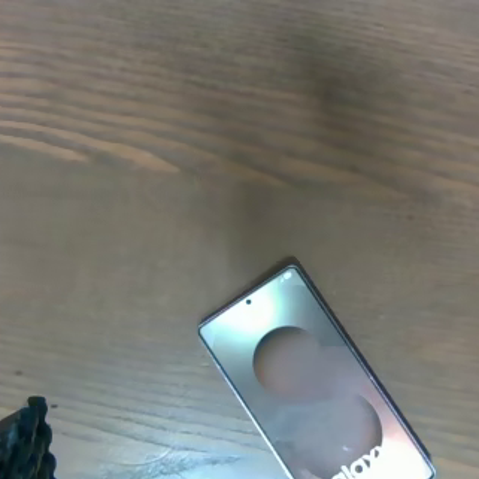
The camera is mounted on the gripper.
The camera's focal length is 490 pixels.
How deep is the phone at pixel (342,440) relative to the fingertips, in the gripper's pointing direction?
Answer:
155mm
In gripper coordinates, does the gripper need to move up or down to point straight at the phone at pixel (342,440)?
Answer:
Down
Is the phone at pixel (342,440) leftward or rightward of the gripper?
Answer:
Right
